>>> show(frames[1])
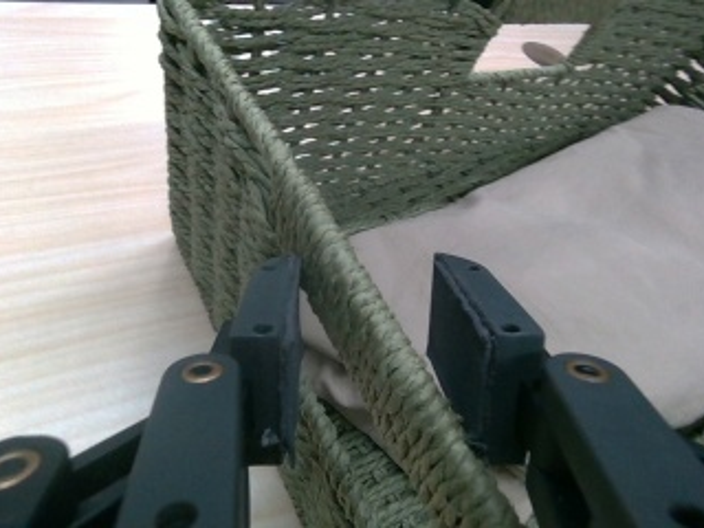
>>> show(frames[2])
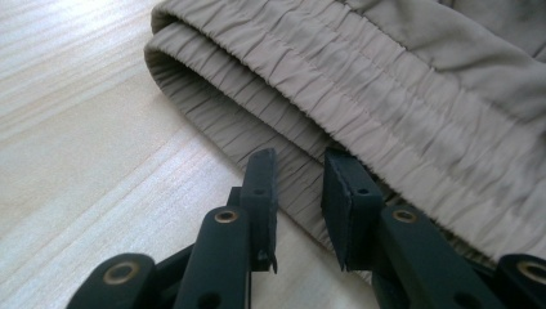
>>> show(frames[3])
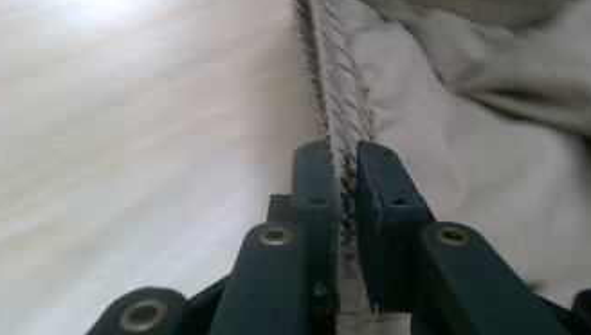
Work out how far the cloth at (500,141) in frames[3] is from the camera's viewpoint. 19.0 cm.
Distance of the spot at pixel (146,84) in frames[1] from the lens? 29.4 cm.
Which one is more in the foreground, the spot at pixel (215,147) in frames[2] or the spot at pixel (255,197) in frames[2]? The spot at pixel (255,197) in frames[2].
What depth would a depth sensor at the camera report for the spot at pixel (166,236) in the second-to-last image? 10.3 cm.
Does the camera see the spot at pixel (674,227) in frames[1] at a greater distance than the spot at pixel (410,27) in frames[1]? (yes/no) Yes.
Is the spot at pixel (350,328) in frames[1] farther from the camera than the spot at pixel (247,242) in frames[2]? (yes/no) Yes.
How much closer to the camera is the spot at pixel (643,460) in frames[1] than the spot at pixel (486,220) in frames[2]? 2.6 cm.
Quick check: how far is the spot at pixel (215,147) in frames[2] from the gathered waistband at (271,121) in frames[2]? 2.4 cm.
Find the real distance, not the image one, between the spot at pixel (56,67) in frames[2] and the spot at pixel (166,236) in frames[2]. 8.9 cm.
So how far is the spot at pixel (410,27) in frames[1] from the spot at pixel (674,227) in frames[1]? 18.0 cm.
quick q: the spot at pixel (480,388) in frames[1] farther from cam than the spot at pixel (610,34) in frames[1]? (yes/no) No.
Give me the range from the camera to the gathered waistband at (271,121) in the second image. 10.0 cm.
